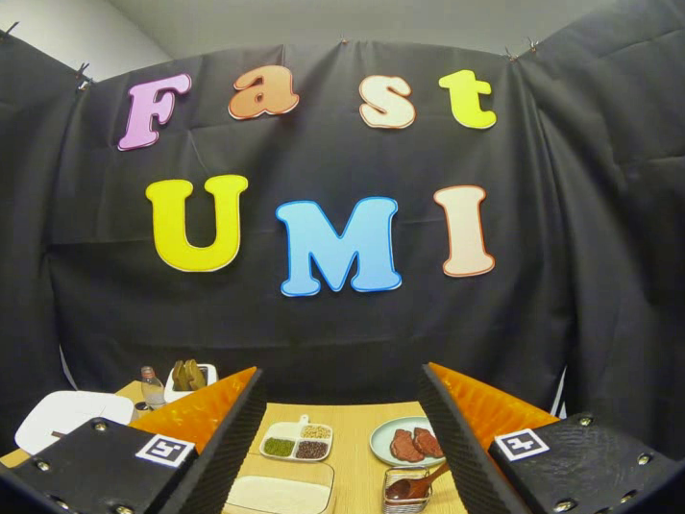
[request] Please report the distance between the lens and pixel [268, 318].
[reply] 837mm
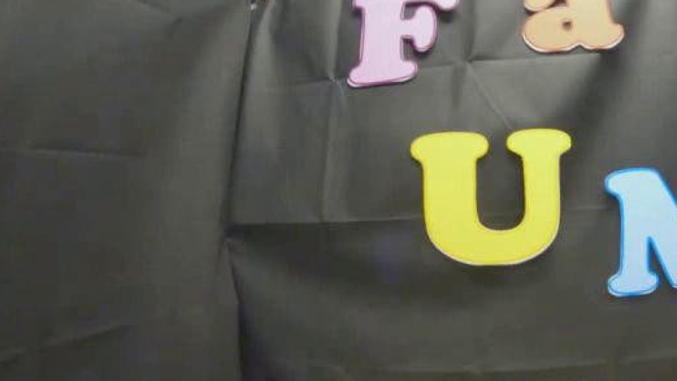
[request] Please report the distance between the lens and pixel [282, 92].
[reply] 1188mm
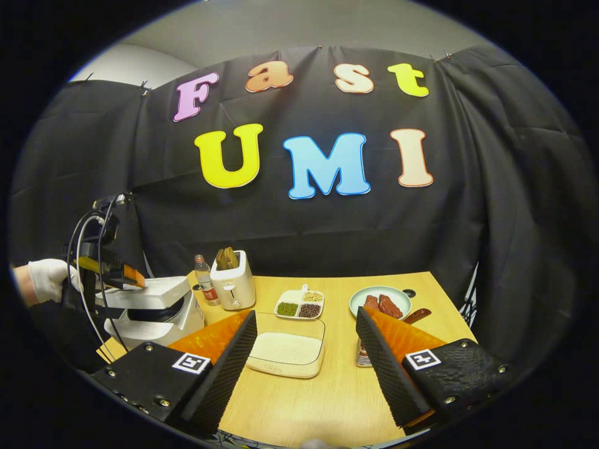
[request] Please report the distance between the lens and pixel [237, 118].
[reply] 745mm
